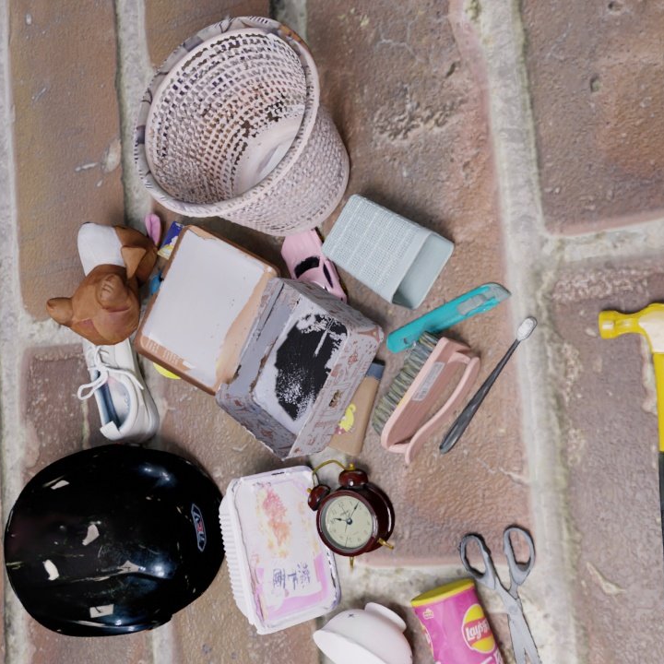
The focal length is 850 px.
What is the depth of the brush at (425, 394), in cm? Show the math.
Edge pixels: (461, 342), (386, 450)
Real span parallel to the image plane: about 14.6 cm
Span in pixels = sqrt((461 - 386)^2 + (450 - 342)^2) = 131 px
Depth = focal length * real span / span in pixels = 850 * 14.6 / 131 = 94.7 cm
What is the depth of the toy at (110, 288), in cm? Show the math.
Edge pixels: (152, 214), (94, 344)
Real span parallel to the image plane: about 18.3 cm
Span in pixels = sqrt((152 - 94)^2 + (344 - 214)^2) = 142 px
Depth = focal length * real span / span in pixels = 850 * 18.3 / 142 = 109.5 cm
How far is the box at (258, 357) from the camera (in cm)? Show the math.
Edge pixels: (154, 296), (350, 402)
Real span parallel to the image plane: about 26.0 cm
Span in pixels = sqrt((350 - 154)^2 + (402 - 296)^2) = 223 px
Depth = focal length * real span / span in pixels = 850 * 26.0 / 223 = 99.1 cm
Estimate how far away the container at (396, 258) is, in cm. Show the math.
Edge pixels: (334, 223), (435, 281)
Real span parallel to the image plane: about 13.2 cm
Span in pixels = sqrt((435 - 334)^2 + (281 - 223)^2) = 116 px
Depth = focal length * real span / span in pixels = 850 * 13.2 / 116 = 96.7 cm
